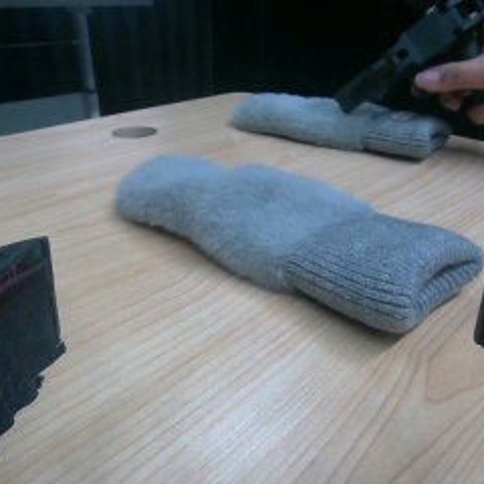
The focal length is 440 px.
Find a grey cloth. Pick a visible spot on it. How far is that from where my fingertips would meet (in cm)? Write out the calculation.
Where the fingertips would meet: at (263, 271), depth ≈ 11.4 cm
Grey cloth: at (289, 232), depth ≈ 23.1 cm
Ahead = object depth - fingertip depth = 23.1 - 11.4 = 11.7 cm
Right of the fingertips ≈ 2.4 cm
Down from the fingertips ≈ -1.2 cm
Distance = √(ahead² + right² + down²) = √(11.7² + 2.4² + (-1.2)²) = 12.0 cm
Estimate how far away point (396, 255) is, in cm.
19.2
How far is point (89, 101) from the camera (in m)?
1.321
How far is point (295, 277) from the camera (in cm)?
21.3
